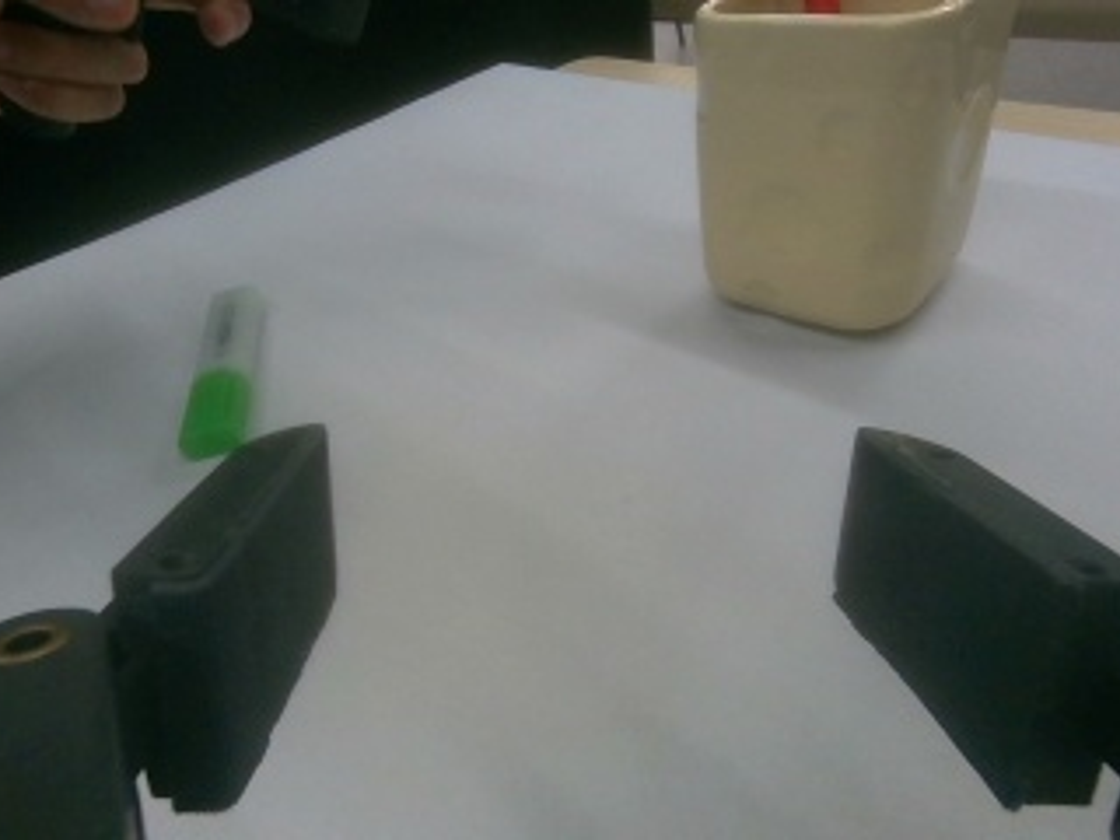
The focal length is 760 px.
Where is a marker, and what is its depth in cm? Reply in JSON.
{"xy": [222, 397], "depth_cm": 30.7}
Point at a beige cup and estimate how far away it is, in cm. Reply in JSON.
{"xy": [845, 96], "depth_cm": 22.9}
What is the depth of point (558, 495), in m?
0.248
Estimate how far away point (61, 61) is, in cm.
26.5
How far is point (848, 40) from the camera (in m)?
0.220
